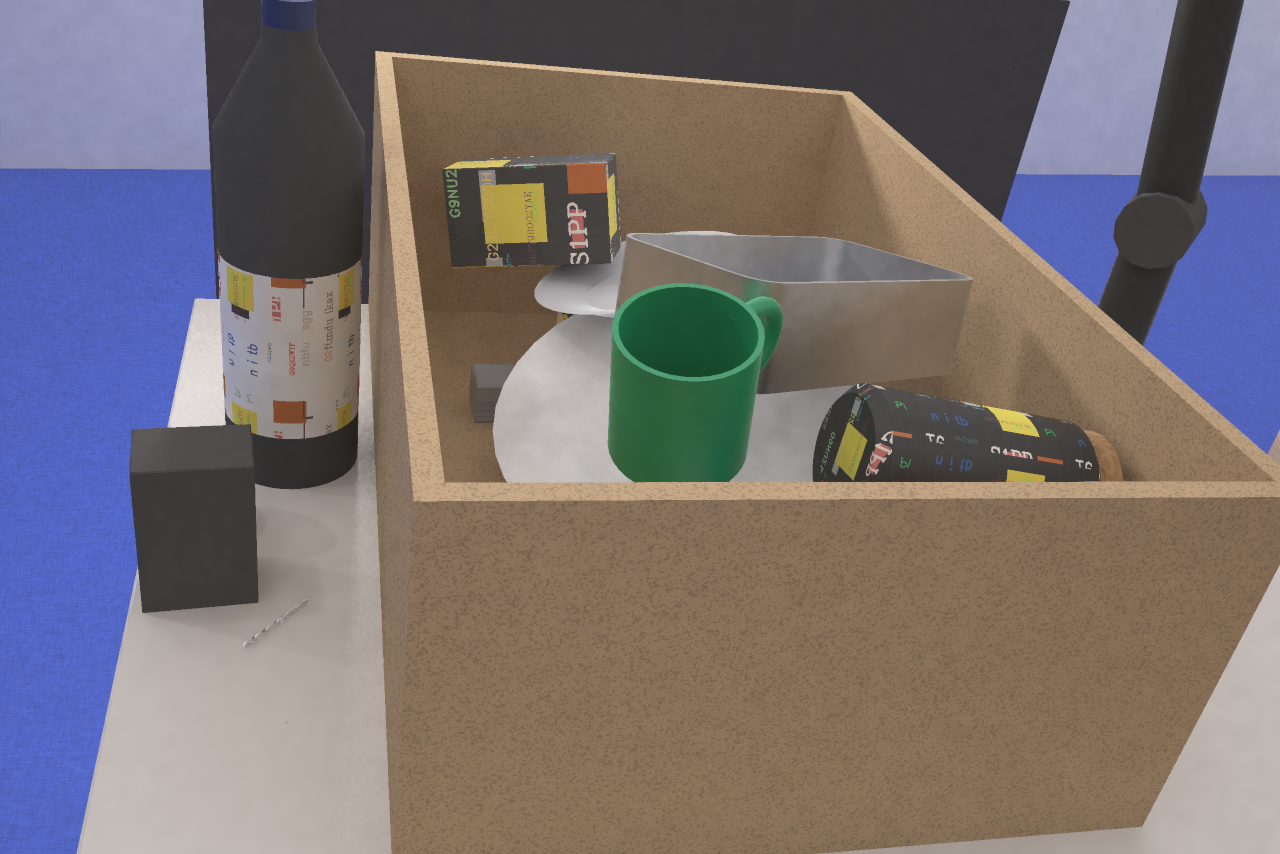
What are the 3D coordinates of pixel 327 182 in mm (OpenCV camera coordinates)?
(-183, -143, 705)

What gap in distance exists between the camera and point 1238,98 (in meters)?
4.788

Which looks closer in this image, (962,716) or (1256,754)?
(962,716)

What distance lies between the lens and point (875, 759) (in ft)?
1.893

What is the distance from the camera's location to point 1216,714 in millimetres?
743

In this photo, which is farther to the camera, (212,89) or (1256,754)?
(212,89)

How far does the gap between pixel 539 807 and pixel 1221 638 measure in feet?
1.104

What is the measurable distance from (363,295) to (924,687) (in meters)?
0.956

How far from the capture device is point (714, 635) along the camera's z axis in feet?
1.675

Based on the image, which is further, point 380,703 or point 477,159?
point 477,159

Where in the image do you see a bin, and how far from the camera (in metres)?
(819, 314), 0.671 metres

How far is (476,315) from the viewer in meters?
1.054

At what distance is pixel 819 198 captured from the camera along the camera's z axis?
106.8 centimetres

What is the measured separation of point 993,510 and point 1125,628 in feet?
0.376

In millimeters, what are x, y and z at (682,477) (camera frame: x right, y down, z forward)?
(21, 25, 599)

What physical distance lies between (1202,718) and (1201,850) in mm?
113

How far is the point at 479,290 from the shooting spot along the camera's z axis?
1.049 metres

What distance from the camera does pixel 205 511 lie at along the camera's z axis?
0.662 metres
